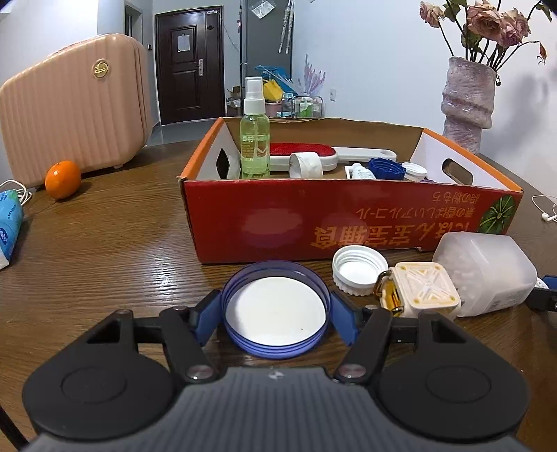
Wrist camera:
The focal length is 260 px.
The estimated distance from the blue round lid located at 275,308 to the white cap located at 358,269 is 0.067 meters.
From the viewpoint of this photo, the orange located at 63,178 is 0.273 meters away.
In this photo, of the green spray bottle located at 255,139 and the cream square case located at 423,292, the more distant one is the green spray bottle.
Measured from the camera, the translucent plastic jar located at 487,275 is 0.129 meters away.
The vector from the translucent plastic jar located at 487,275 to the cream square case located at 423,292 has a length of 0.054 meters.
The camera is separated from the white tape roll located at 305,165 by 0.268 meters.
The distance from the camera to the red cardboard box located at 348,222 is 0.180 meters.
